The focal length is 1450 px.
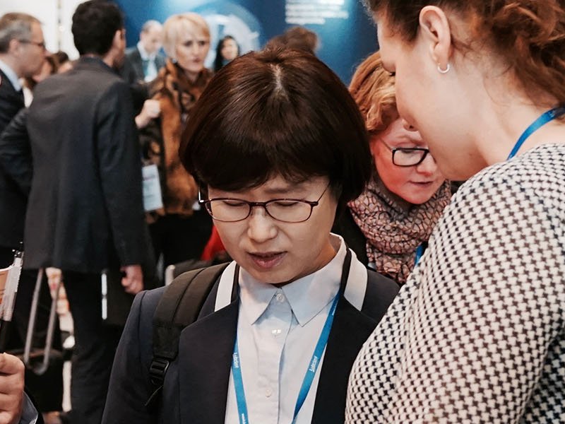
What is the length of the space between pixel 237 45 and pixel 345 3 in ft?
2.17

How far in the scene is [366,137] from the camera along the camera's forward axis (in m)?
2.00

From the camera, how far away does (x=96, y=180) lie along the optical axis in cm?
531

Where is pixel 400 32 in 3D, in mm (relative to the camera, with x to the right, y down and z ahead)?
(114, -175, 1428)

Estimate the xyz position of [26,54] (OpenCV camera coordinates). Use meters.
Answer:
(-1.12, -0.69, 6.30)

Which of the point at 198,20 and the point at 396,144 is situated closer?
the point at 396,144

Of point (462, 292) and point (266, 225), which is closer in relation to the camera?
point (462, 292)

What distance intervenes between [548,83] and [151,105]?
15.8 ft

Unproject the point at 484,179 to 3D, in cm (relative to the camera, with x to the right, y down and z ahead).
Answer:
(18, -3, 129)

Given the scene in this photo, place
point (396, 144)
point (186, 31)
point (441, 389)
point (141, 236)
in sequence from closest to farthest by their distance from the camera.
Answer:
point (441, 389) < point (396, 144) < point (141, 236) < point (186, 31)

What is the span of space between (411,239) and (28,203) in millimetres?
3219

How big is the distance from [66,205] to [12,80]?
1.13m

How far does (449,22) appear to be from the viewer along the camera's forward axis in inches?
54.0

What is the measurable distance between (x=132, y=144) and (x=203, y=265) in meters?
2.42

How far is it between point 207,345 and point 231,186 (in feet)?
0.69

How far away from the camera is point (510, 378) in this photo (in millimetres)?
1246

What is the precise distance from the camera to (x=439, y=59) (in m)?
1.38

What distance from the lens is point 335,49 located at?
8.33 meters

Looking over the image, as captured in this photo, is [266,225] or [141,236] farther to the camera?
[141,236]

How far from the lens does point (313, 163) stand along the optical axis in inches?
74.3

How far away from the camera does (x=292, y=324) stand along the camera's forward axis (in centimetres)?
193

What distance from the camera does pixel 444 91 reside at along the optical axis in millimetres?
1397

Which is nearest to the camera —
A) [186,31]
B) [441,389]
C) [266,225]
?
[441,389]
